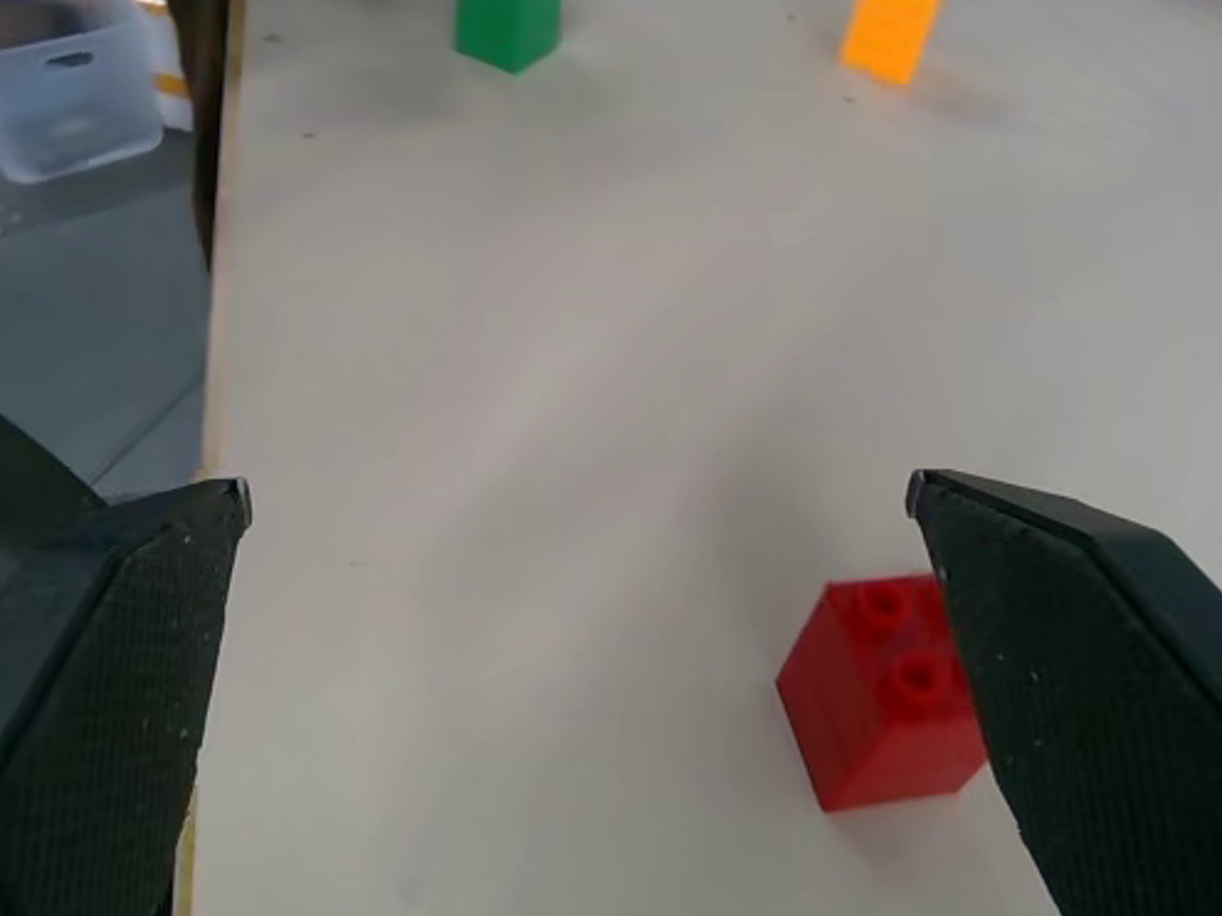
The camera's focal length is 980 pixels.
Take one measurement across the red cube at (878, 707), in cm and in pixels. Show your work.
Actual size ≈ 4.7 cm
Endpoints: (843, 582), (905, 801)
Size in the image = √((905 - 843)² + (801 - 582)²) = 228 px
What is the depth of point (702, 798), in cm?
19.4
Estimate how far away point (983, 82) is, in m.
0.421
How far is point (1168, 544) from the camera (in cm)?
7.6
